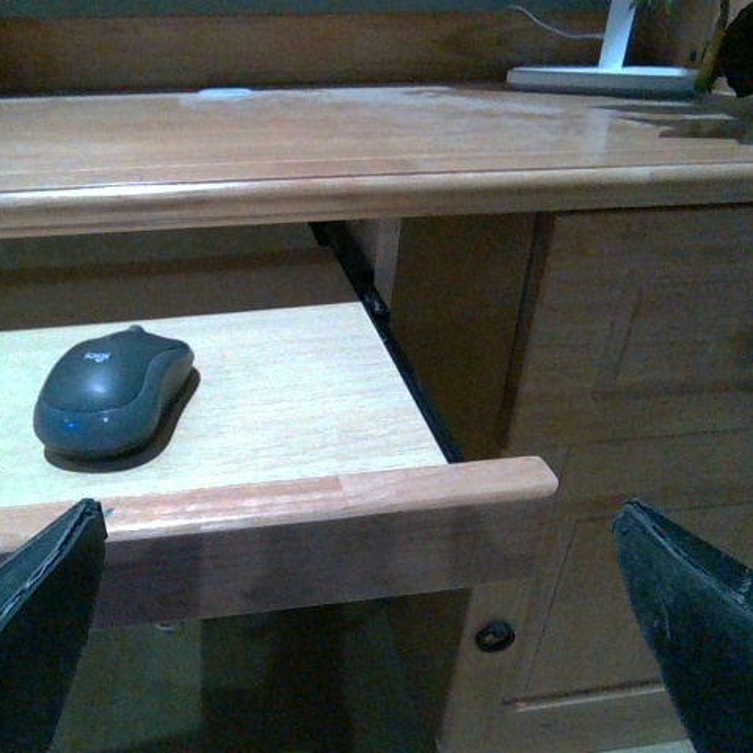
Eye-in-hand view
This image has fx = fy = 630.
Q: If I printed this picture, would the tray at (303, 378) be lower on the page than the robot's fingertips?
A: No.
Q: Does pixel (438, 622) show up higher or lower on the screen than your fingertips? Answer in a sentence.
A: In the photo, pixel (438, 622) appears lower than the fingertips.
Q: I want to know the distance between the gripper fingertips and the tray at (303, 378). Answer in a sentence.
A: The tray at (303, 378) is located 22.4 cm from the end effector's fingertips.
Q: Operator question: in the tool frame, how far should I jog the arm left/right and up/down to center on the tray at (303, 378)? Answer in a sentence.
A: To line the gripper up with the tray at (303, 378) in its own frame, it should move 0.9 cm to the left and 9.0 cm down.
